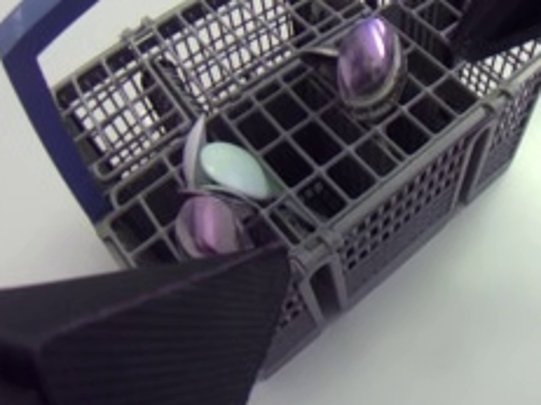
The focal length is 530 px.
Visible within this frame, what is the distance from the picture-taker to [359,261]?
241mm

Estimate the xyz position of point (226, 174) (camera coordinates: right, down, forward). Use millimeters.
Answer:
(-16, -10, 193)

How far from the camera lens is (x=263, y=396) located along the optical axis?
0.282 metres

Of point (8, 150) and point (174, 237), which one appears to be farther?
point (8, 150)

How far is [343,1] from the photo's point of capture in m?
0.249

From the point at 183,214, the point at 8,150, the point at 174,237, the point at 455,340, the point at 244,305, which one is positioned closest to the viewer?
the point at 244,305

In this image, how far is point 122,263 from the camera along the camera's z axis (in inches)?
7.93

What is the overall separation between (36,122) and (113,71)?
10.0cm

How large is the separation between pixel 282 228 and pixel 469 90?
99 millimetres

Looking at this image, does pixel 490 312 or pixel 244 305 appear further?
pixel 490 312

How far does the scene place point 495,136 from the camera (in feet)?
0.783

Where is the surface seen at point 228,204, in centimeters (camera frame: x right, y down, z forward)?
(-1.5, 0.1, 18.7)

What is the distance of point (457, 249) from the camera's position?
0.300 metres

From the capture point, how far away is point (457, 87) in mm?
210

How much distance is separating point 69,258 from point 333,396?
191 mm

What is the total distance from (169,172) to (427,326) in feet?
0.545

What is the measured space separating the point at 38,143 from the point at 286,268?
346mm

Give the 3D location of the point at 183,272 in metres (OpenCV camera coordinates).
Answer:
(-0.013, 0.010, 0.074)

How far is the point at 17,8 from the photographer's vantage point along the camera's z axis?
13.9 centimetres

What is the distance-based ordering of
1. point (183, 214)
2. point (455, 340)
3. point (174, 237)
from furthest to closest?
point (455, 340) → point (174, 237) → point (183, 214)

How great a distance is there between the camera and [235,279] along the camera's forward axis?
84 mm

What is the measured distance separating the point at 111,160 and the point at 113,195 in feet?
0.074
